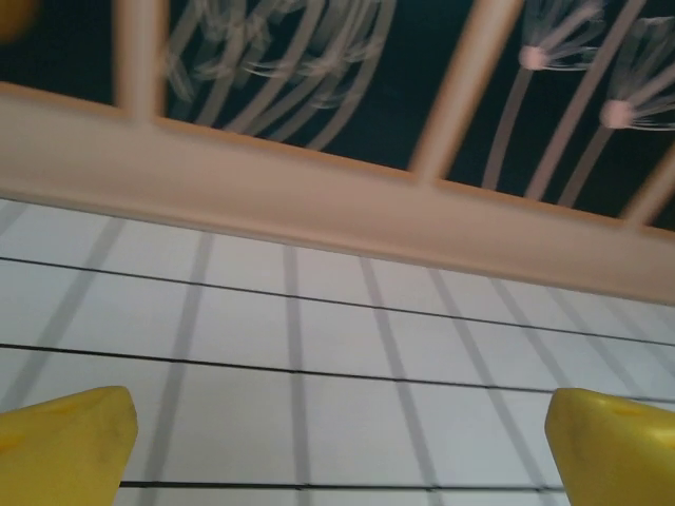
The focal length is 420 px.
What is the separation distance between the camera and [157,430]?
291mm

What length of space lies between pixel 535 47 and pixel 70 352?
0.55 m

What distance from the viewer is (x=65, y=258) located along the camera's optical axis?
0.40 metres

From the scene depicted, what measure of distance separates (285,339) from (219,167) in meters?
0.24

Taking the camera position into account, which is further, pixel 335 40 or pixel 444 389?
pixel 335 40

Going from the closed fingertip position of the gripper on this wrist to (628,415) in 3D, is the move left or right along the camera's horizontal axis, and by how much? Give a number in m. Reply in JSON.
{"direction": "right", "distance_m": 0.052}

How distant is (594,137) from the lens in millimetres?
540

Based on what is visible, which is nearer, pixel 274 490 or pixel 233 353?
pixel 274 490

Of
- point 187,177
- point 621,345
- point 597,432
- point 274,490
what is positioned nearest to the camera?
point 597,432

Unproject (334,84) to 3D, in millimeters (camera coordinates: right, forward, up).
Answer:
(-1, 467, 191)

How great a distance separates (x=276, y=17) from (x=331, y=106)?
107 millimetres

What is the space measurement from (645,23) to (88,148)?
2.128 feet

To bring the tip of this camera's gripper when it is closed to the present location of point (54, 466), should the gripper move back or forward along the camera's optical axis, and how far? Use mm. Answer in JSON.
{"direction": "back", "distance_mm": 24}

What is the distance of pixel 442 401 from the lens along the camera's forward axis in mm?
385

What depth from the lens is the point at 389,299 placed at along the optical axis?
49.1 cm

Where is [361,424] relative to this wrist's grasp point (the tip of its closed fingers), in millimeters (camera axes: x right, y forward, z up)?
(20, 248, -104)

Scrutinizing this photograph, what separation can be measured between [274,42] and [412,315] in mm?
333

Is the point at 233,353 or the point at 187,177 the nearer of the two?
the point at 233,353

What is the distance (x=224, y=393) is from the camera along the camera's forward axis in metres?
0.33

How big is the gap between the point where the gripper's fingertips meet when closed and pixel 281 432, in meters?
0.25

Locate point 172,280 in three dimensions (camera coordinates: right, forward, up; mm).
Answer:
(-164, 419, -26)

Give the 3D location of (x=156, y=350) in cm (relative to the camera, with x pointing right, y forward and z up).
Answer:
(-14.9, 34.5, -7.9)

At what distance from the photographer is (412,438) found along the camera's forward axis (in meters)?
0.34

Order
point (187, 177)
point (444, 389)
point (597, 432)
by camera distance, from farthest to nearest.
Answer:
point (187, 177) > point (444, 389) > point (597, 432)

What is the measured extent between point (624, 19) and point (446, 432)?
19.13 inches

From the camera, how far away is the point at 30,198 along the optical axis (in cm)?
46.6

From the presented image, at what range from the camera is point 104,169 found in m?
0.49
